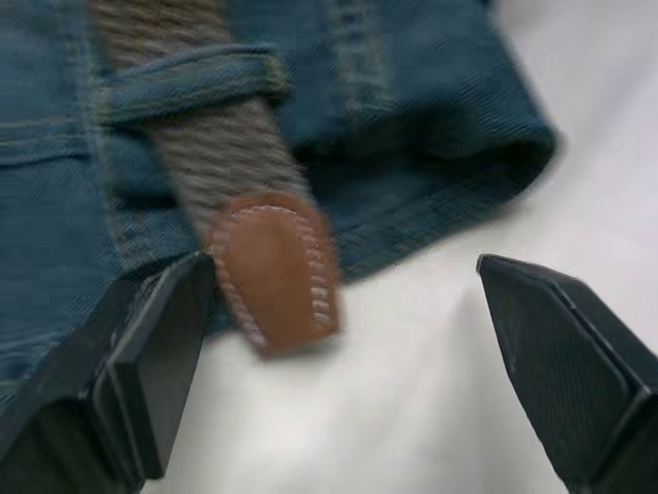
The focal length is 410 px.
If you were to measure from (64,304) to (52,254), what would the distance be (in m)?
0.013

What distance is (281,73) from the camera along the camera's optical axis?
0.349 ft

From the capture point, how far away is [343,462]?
10.3cm

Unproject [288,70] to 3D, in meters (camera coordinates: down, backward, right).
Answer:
(-0.047, -0.109, -0.011)

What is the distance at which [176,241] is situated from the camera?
0.108m

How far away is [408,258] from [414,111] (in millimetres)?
43

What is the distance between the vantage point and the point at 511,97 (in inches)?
4.30

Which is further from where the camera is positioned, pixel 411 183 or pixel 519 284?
pixel 411 183

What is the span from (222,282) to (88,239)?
37 mm

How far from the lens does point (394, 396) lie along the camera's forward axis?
10.9 centimetres

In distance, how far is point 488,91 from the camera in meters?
0.107

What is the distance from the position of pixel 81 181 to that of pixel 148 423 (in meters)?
0.072

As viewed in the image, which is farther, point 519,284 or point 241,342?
point 241,342

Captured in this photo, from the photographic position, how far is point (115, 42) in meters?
0.103

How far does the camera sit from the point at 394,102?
0.105m

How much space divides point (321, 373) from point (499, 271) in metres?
0.054

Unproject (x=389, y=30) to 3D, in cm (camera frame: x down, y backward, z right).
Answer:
(-6.0, -11.2, 1.7)

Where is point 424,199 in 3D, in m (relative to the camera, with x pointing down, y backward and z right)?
(-0.015, -0.123, 0.029)

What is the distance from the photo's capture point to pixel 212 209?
10.1 centimetres
